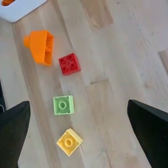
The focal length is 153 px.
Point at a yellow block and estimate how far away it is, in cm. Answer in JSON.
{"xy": [69, 142], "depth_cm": 26.1}
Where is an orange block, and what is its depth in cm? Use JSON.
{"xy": [40, 45], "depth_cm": 28.7}
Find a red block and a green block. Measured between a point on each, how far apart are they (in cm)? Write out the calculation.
Red block: pixel (69, 64), depth ≈ 27.7 cm
Green block: pixel (63, 104), depth ≈ 27.3 cm
Difference in the image plane ≈ 7.4 cm
Depth difference = 27.7 - 27.3 = 0.4 cm
Distance = √(difference in the image plane² + depth difference²) = √(7.4² + 0.4²) = 7.4 cm
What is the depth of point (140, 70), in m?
0.252
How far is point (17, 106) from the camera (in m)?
0.094
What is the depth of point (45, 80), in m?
0.311
